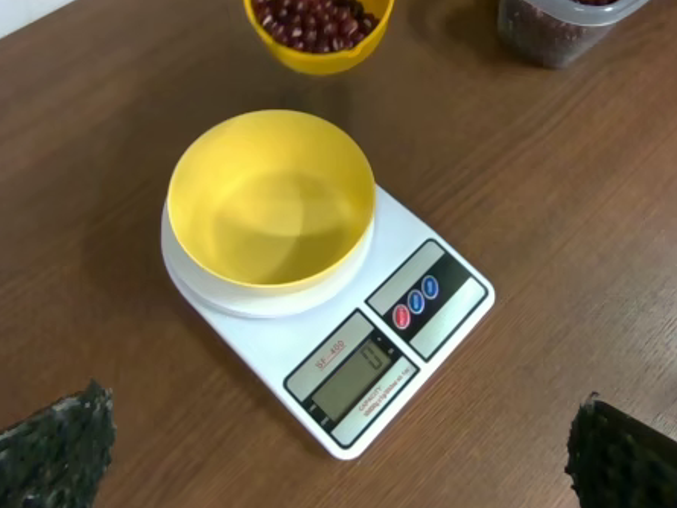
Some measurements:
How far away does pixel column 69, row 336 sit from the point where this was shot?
It's 0.335 meters away.
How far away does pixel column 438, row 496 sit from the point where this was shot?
It's 0.294 meters away.
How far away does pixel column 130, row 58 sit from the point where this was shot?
It's 0.447 meters away.
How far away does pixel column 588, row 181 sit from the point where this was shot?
It's 0.392 meters away.
